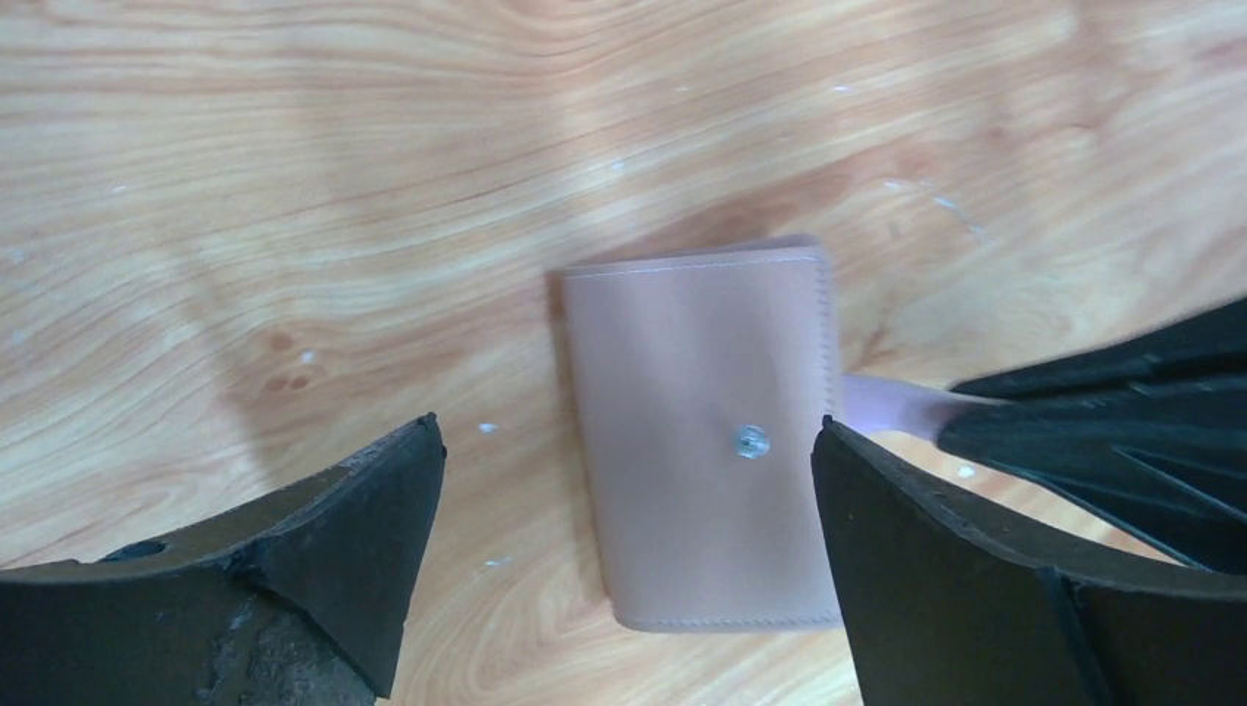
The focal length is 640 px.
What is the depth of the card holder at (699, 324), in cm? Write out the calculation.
Real size ≈ 10.7 cm
Edge pixels: (692, 250), (736, 632)
Size in the image = sqrt((736 - 692)^2 + (632 - 250)^2) = 385 px
Distance from the camera = focal length * real size / size in the image = 640 * 10.7 / 385 = 17.8 cm
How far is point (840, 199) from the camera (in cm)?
23.0
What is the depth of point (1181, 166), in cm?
30.9
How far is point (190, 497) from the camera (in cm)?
15.7
